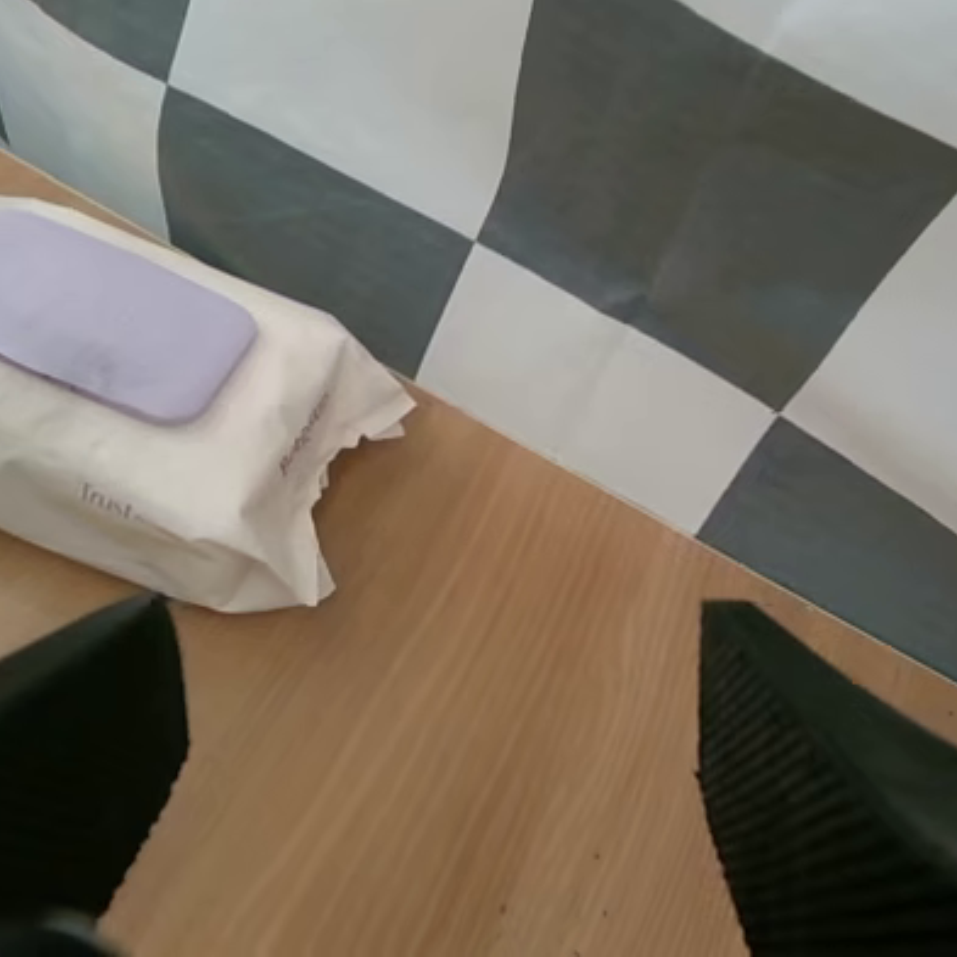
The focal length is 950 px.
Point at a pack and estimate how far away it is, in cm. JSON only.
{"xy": [57, 449], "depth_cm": 31.9}
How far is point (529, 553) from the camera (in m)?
0.43
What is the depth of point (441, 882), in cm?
33.2
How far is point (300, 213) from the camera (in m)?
0.44
